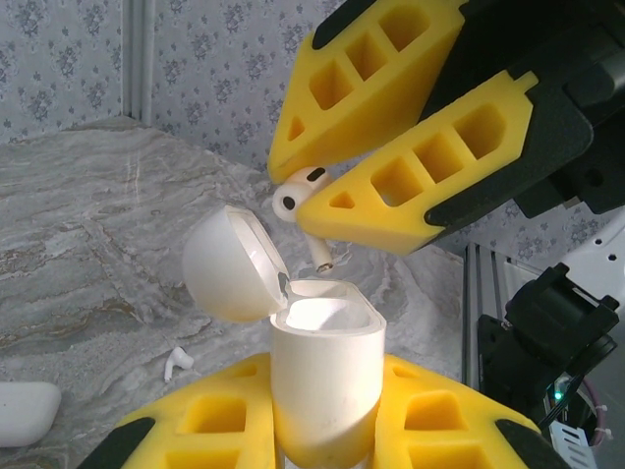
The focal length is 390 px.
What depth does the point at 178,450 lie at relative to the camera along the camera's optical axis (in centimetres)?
5.5

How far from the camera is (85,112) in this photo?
2.355 ft

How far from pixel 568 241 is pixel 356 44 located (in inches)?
27.65

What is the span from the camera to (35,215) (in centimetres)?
46.4

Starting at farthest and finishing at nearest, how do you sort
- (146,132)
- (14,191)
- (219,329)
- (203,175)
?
(146,132) → (203,175) → (14,191) → (219,329)

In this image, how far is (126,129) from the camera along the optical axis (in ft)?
2.366

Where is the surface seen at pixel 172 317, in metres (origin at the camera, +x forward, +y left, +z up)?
(0.395, 0.143, -0.084)

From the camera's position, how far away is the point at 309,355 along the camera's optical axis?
62mm

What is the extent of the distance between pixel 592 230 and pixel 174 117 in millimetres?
815

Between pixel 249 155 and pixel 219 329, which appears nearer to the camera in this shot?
pixel 219 329

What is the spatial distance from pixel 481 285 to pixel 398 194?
1.825ft

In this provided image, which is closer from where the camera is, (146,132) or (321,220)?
(321,220)

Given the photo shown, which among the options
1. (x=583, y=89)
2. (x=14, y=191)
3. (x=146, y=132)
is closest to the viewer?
(x=583, y=89)

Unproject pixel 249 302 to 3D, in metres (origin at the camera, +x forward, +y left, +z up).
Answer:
(0.064, 0.010, -0.011)

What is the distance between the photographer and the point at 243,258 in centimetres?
6.1

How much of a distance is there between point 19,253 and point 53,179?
162 millimetres

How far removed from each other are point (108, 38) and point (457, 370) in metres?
0.789

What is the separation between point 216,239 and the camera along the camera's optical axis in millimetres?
63

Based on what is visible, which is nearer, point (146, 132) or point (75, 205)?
point (75, 205)

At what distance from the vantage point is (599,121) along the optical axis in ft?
0.281

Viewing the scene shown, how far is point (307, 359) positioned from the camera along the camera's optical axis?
0.063m

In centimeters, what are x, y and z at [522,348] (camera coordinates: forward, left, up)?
(40.2, -22.2, -12.1)
